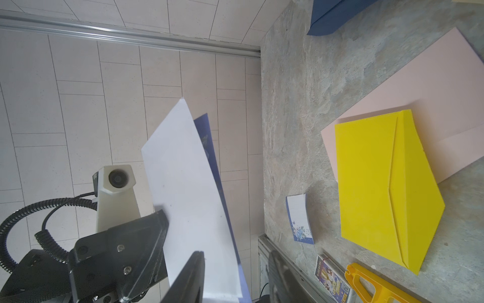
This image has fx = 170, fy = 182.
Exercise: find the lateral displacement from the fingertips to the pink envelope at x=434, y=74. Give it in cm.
25.6 centimetres to the right
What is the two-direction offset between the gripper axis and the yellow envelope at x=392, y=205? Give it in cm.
25.2 centimetres to the right; 9.3 centimetres down
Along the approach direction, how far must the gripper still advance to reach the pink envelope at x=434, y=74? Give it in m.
around 0.182 metres
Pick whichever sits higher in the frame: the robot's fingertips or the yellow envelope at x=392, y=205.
the yellow envelope at x=392, y=205
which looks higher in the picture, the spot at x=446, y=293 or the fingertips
the fingertips
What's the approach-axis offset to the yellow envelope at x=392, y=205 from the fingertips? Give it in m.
around 0.153 metres
